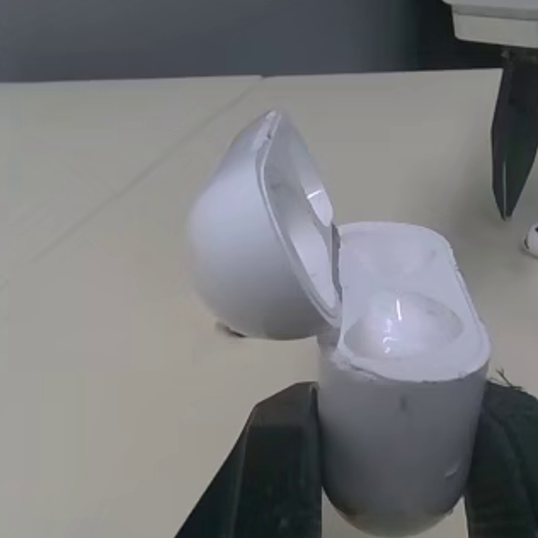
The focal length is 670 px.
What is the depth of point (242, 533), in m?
0.065
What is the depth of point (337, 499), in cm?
8.8
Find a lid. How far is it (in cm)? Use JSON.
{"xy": [261, 232], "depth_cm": 7.1}
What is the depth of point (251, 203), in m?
0.072
